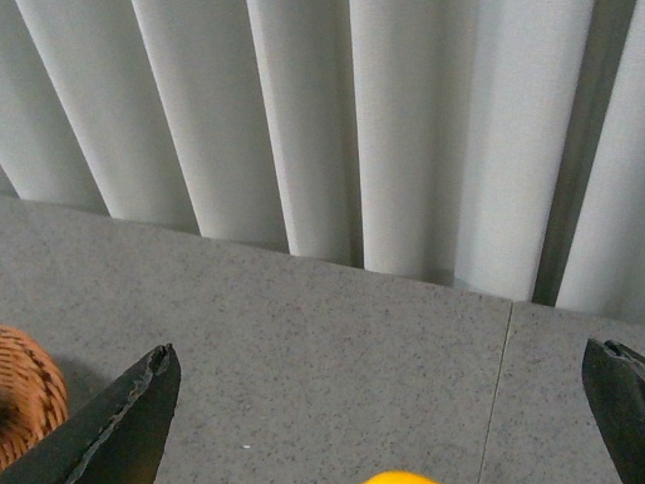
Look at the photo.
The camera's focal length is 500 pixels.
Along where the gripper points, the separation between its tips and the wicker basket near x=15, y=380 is 18.4 cm.
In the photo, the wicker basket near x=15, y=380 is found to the left of the gripper.
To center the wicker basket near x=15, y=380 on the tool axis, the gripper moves 23.2 cm left and 19.6 cm down.
